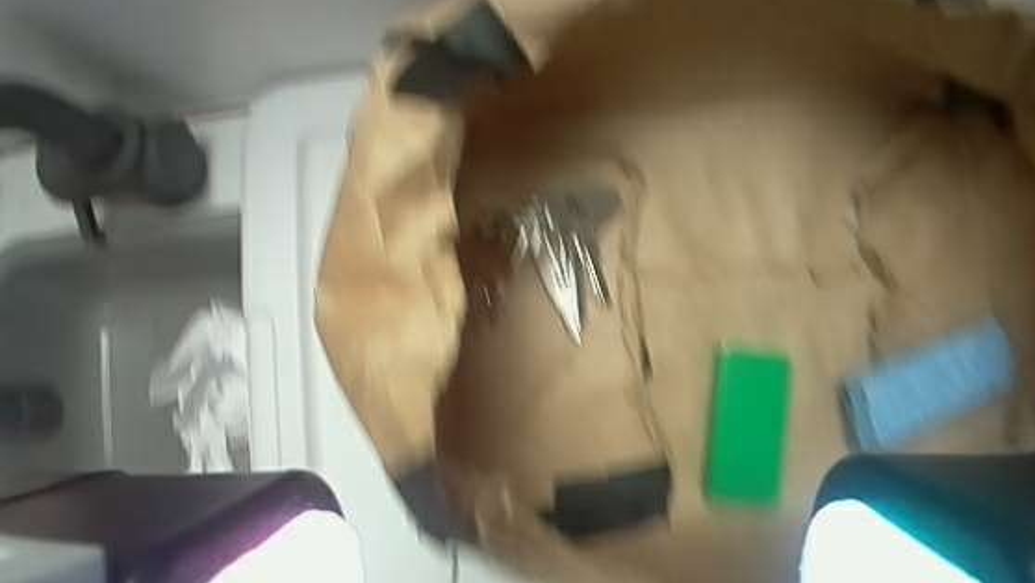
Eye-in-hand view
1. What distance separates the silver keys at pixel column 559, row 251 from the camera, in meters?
0.262
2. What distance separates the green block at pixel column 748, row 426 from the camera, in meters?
0.245
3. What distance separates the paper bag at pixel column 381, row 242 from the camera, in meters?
0.159
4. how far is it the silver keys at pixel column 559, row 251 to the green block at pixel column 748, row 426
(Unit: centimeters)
10.6
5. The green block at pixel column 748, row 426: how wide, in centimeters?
3.1
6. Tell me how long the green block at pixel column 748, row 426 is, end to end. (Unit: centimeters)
6.2
